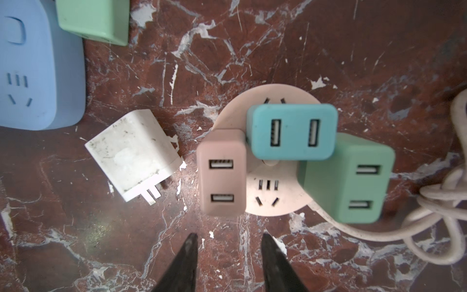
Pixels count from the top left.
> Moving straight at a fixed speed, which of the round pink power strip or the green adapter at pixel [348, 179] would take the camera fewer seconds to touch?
the green adapter
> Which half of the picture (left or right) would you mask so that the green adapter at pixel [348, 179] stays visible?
left
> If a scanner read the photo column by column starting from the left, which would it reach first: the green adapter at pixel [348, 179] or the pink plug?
the pink plug
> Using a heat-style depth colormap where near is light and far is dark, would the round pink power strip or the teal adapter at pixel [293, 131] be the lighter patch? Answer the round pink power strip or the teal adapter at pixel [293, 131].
the teal adapter
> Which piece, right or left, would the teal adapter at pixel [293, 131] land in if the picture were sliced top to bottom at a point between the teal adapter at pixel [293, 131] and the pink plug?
right
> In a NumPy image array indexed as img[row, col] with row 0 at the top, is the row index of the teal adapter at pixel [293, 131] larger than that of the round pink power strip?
no
